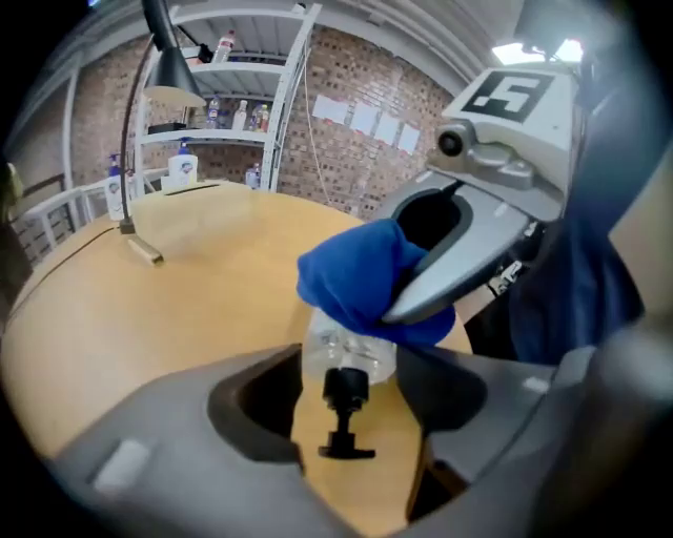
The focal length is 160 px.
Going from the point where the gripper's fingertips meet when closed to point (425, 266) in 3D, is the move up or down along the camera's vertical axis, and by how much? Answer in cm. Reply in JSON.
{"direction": "up", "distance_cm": 5.3}

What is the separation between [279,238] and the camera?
311 mm

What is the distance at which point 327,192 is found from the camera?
1519 millimetres

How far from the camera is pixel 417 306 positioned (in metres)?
0.091

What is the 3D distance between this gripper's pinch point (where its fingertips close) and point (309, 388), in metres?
0.063

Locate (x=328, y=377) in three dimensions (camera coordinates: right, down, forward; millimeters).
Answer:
(-8, 57, 71)

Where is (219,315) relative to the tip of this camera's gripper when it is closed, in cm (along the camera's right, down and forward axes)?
(-14.0, 0.0, 2.9)

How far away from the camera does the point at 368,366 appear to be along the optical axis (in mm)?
73

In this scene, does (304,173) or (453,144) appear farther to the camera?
(304,173)

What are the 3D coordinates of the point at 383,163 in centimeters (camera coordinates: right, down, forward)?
(40.8, -107.6, 146.2)

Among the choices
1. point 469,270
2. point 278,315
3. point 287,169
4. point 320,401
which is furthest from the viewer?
point 287,169

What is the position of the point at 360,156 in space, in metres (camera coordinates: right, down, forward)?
(0.157, -1.086, 1.371)

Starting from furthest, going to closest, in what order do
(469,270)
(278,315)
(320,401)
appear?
1. (278,315)
2. (320,401)
3. (469,270)

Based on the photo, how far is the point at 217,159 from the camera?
103.2cm

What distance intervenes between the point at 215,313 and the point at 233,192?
25.8 centimetres

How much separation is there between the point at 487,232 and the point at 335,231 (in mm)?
376

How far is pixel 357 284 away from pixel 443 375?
58 millimetres

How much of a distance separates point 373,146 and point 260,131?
1077mm

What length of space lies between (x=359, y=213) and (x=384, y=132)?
35.43 inches

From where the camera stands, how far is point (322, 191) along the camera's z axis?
1500 millimetres

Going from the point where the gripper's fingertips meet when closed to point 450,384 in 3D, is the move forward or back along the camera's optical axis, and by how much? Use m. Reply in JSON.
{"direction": "back", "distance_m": 0.069}

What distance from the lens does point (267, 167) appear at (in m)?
0.786

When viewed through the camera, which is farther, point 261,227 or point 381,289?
point 261,227

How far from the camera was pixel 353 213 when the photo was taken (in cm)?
173.2

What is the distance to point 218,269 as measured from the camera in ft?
0.618

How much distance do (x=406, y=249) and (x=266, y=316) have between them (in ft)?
0.505

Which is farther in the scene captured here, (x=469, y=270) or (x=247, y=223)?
(x=247, y=223)
